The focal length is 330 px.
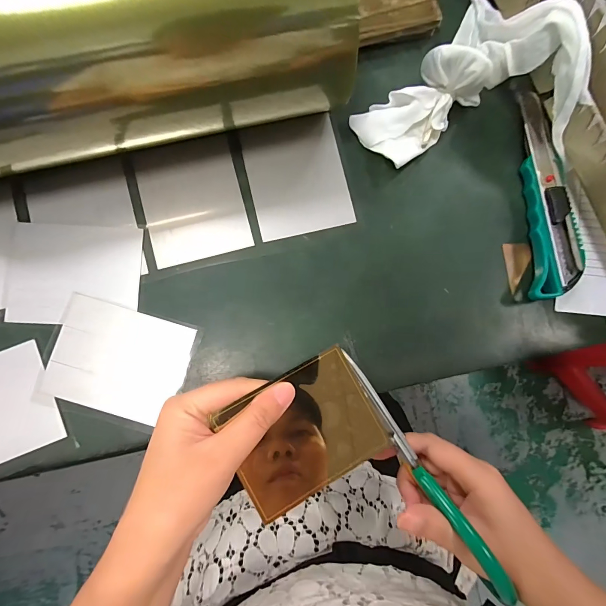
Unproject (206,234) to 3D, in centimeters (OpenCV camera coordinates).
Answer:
(-8.0, -5.5, 27.6)

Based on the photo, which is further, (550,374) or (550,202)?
(550,374)

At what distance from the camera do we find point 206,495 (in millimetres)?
175

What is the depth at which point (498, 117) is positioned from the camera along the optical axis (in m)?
0.30

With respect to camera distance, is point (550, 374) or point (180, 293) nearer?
point (180, 293)

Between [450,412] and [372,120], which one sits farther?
[450,412]

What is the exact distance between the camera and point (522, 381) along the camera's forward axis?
961 mm

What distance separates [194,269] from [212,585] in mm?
276

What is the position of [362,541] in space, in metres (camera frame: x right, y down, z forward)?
(0.056, 0.224, 0.287)

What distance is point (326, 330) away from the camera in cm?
26.6

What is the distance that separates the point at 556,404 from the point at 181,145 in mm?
1160

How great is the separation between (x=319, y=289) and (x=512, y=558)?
221 mm

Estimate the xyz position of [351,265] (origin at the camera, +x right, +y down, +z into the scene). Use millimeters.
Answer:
(41, -30, 275)

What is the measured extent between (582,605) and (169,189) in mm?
407

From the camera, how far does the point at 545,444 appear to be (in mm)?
919

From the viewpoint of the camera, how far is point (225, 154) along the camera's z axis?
286mm

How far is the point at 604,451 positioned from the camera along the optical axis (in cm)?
90.9

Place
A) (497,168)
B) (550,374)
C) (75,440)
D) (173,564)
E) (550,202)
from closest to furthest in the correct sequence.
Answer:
(173,564) → (75,440) → (550,202) → (497,168) → (550,374)

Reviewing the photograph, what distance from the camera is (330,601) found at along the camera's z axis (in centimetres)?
20.6

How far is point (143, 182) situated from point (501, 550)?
1.217 ft

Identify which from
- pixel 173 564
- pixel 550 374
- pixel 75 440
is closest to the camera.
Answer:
pixel 173 564

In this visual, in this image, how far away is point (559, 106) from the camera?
25.7 centimetres

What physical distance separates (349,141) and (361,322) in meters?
0.16
